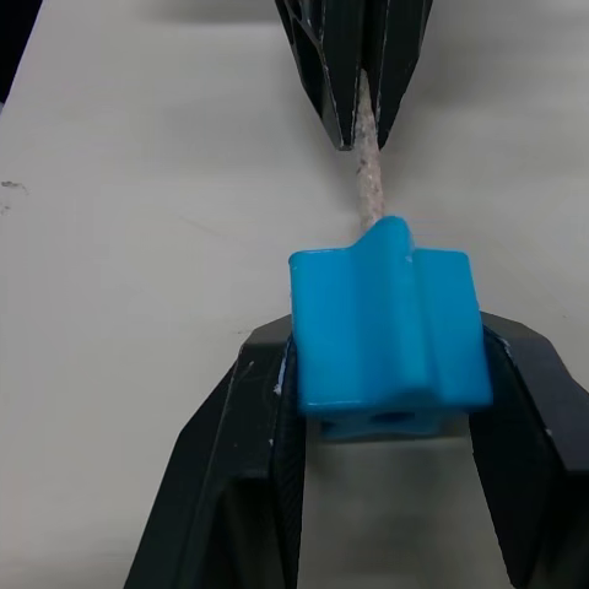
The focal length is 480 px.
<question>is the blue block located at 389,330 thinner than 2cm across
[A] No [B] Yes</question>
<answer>[A] No</answer>
